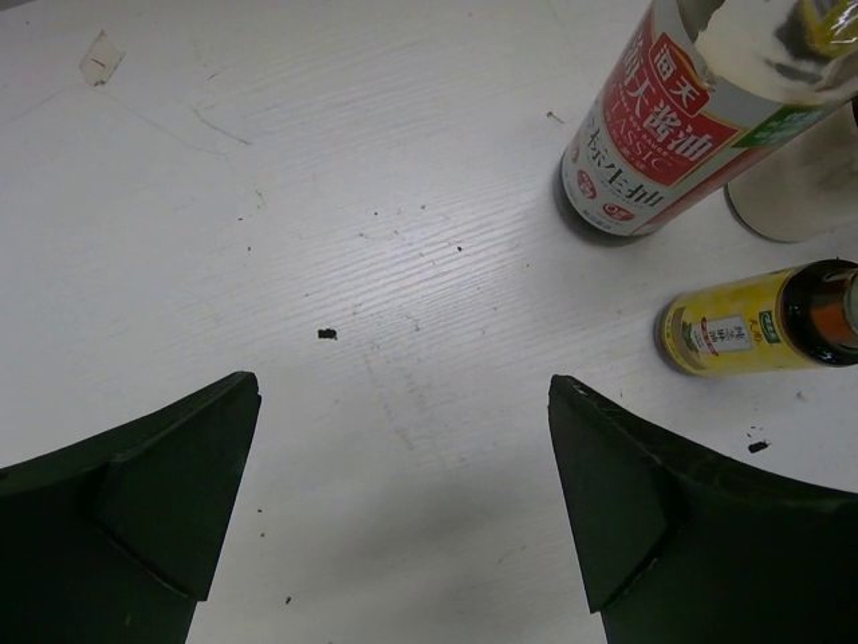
Query: Compared with the jaws, is the small yellow bottle on the left or the right?
Result: Right.
Query: Compute the distance along the gripper's forward axis from the finger tips to the small yellow bottle. A rough figure will do.
Result: 0.03 meters.
